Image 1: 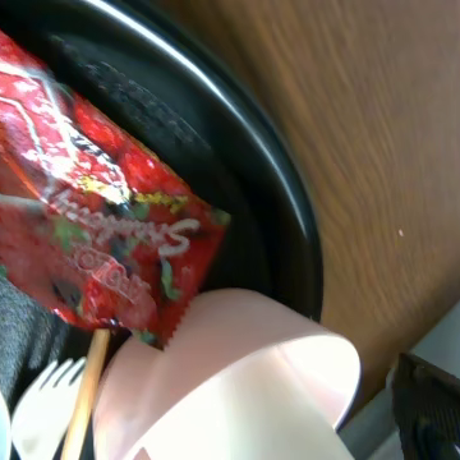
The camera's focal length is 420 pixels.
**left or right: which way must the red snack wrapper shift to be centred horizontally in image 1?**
Right.

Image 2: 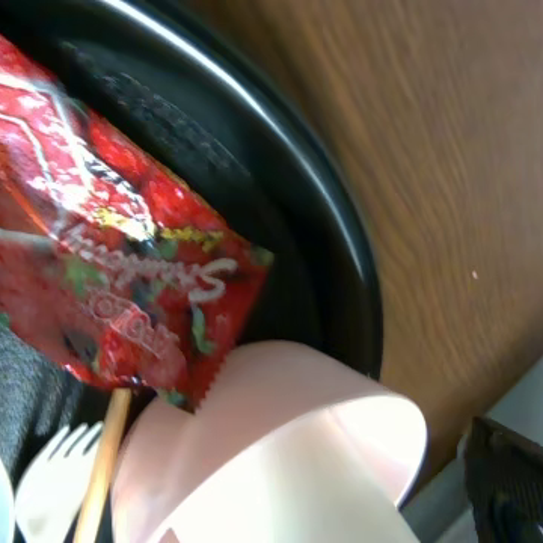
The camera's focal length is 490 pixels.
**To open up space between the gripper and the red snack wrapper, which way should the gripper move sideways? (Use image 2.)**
Right.

